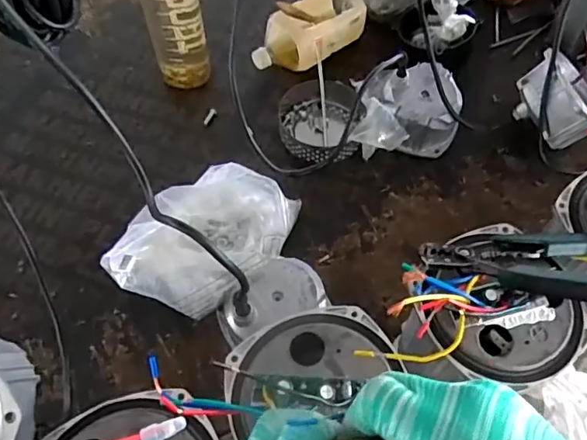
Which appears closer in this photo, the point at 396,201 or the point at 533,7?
the point at 396,201

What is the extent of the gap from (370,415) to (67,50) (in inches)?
33.80

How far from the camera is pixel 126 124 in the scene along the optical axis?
81.8 centimetres

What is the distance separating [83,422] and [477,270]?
309 mm

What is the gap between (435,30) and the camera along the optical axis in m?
0.840

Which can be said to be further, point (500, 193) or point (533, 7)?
point (533, 7)

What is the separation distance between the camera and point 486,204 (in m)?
0.741

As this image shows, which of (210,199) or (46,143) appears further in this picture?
(46,143)

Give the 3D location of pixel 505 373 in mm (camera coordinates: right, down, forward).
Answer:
(163, 118, 371)

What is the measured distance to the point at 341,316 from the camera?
0.396m

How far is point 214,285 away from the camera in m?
0.580

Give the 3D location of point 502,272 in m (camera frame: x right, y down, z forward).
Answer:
(0.157, 0.040, 0.367)

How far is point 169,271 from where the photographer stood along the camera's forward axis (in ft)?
1.944

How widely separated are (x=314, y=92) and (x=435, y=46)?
0.708 ft

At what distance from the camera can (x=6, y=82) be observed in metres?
0.865

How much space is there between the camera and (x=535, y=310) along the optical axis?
1.290 ft

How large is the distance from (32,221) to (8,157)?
12.5 centimetres

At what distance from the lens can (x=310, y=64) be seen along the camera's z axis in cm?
85.3

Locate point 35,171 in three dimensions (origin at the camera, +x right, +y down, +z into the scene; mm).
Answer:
(-375, -70, 763)

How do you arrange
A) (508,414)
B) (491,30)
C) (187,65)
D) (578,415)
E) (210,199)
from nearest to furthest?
1. (508,414)
2. (210,199)
3. (187,65)
4. (491,30)
5. (578,415)

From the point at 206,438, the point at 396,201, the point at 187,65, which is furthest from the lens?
the point at 187,65

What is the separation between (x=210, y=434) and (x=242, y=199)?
13.42 inches

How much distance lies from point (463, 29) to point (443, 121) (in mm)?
192
